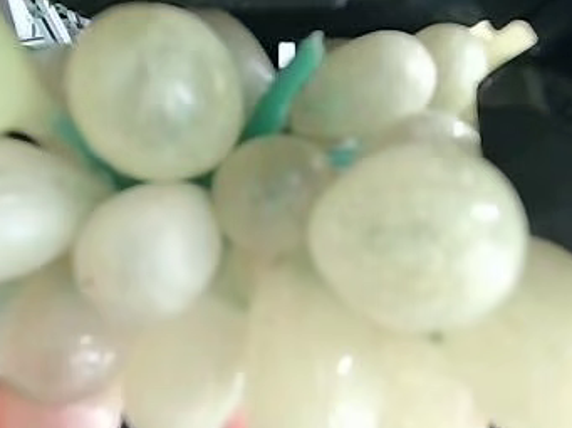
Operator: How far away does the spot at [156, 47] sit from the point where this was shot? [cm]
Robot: Roughly 6.4 cm.
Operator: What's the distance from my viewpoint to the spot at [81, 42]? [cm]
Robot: That's 6.5 cm.
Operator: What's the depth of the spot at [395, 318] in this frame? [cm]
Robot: Close to 6.6 cm.
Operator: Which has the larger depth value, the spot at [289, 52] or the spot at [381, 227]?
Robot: Probably the spot at [289, 52].
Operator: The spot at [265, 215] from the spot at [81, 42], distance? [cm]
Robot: approx 3.4 cm
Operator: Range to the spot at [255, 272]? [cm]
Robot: Approximately 7.9 cm.
